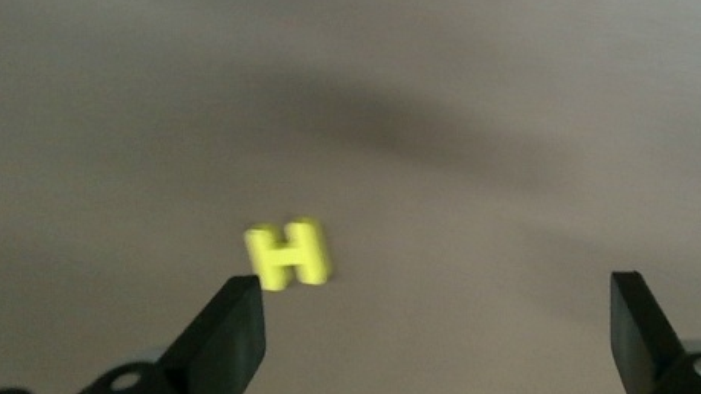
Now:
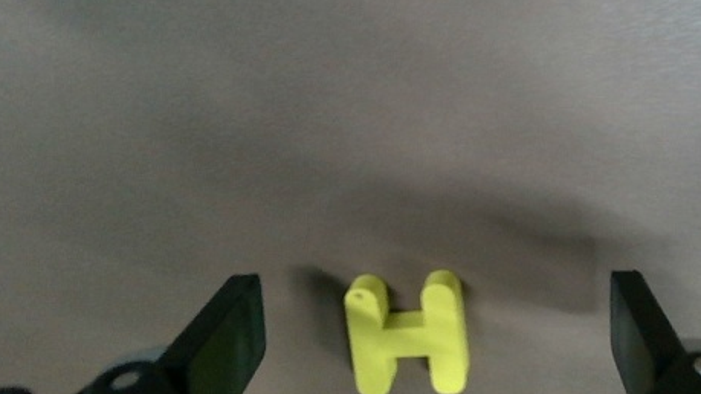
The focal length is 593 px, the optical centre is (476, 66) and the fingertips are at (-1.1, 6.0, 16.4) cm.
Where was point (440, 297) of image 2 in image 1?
[305, 230]
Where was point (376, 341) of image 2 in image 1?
[269, 257]
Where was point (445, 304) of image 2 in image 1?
[308, 234]
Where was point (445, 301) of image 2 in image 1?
[308, 232]
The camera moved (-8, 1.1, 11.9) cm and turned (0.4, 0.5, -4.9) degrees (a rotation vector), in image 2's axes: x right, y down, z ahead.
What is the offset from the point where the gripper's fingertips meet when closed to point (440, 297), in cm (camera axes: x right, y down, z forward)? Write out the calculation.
In image 1: (305, 230)
Lens distortion: small
Corrected for the turn = (305, 230) rotated by (-0.4, -0.5, 4.9) degrees = (285, 219)
Parallax in x = 285 - 440 = -155 px
Pixels from centre = 285 - 476 = -191 px
Depth = (focal length · move right - pixels from centre · move ahead) / parallax = (593 · (-8) - (-191) · 11.9) / (-155) = (-4744 - (-2272.9)) / (-155) = -2471.1 / (-155) = 15.9 cm
Right of the camera = (x - centre x) · depth / focal length = (440 - 476) · 15.9 / 593 = -1.0 cm
Down from the camera = (y - centre y) · depth / focal length = (297 - 66) · 15.9 / 593 = 6.2 cm
Offset = (right, down, depth) - fingertips = (-1.0, 6.2, 15.9) - (-1.1, 6.0, 16.4) = (0.1, 0.2, -0.5) cm
If I closed now, would that point be between the fingertips? yes
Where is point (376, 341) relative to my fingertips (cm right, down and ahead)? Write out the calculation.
In image 1: (269, 257)
Lens distortion: small
Corrected for the turn = (269, 257) rotated by (-0.4, -0.5, 4.9) degrees = (247, 243)
Parallax in x = 247 - 376 = -129 px
Pixels from centre = 247 - 476 = -229 px
Depth = (focal length · move right - pixels from centre · move ahead) / parallax = (593 · (-8) - (-229) · 11.9) / (-129) = (-4744 - (-2725.1)) / (-129) = -2018.9 / (-129) = 15.7 cm
Right of the camera = (x - centre x) · depth / focal length = (376 - 476) · 15.7 / 593 = -2.6 cm
Down from the camera = (y - centre y) · depth / focal length = (341 - 66) · 15.7 / 593 = 7.3 cm
Offset = (right, down, depth) - fingertips = (-2.6, 7.3, 15.7) - (-1.1, 6.0, 16.4) = (-1.5, 1.3, -0.7) cm
If I closed now, would that point be between the fingertips? maybe
